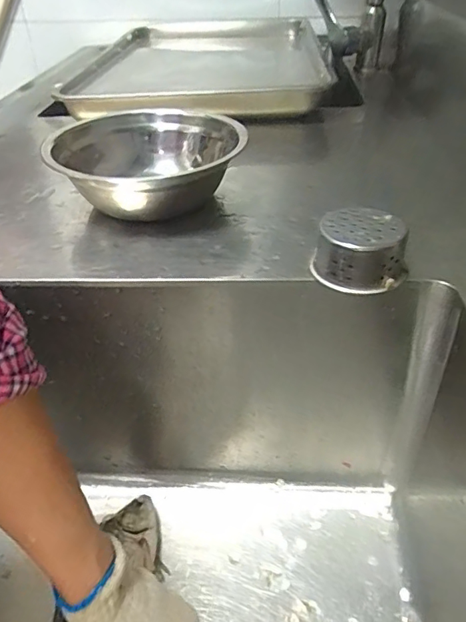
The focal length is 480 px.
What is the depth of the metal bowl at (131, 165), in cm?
48.8
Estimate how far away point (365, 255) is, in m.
0.347
